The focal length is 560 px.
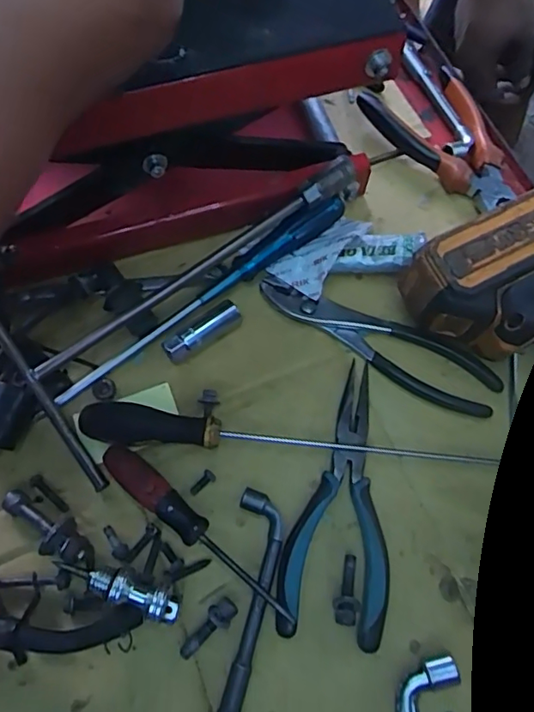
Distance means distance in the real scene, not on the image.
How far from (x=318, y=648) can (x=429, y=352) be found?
228 mm

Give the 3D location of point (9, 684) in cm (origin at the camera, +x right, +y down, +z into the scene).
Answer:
(-15.9, 20.2, 34.4)

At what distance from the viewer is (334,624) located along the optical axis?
365 millimetres

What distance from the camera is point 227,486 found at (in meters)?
0.395

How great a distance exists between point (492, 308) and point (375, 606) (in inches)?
8.16

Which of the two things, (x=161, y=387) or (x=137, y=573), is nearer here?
(x=137, y=573)

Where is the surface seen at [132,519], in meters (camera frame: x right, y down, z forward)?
(-0.093, 0.113, 0.386)

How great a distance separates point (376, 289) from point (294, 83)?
17.5 centimetres

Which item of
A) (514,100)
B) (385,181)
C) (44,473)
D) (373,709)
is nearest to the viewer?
(373,709)

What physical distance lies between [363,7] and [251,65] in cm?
8.6

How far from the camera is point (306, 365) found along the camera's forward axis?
0.433 m

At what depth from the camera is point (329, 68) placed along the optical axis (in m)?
0.351

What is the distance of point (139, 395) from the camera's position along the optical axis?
0.418 metres

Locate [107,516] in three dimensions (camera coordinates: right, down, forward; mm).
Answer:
(-110, 111, 387)

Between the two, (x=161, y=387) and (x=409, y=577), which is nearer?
(x=409, y=577)

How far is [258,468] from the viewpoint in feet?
1.326

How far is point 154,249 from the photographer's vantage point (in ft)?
1.522

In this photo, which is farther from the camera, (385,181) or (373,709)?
(385,181)

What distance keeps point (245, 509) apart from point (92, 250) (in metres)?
0.235

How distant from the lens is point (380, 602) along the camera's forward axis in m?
0.357

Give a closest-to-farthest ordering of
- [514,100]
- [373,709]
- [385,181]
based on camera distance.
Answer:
[373,709], [385,181], [514,100]

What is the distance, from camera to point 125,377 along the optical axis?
42.6 centimetres

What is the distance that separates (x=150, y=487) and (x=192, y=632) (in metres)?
0.096
